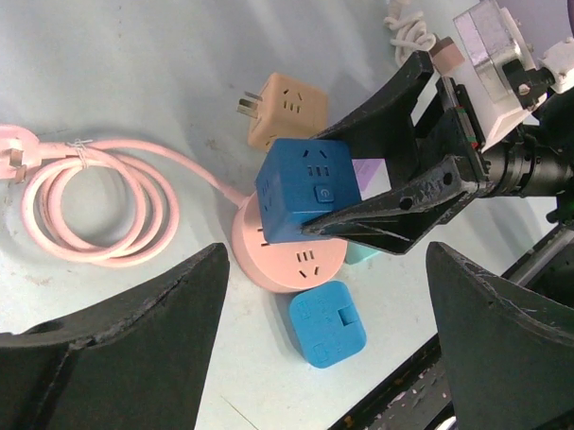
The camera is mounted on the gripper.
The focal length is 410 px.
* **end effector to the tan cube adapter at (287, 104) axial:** 213 millimetres
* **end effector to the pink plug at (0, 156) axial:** 110 millimetres
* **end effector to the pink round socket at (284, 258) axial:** 99 millimetres
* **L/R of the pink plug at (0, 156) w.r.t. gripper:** left
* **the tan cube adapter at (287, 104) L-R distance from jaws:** left by 37 millimetres
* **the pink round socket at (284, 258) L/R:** left
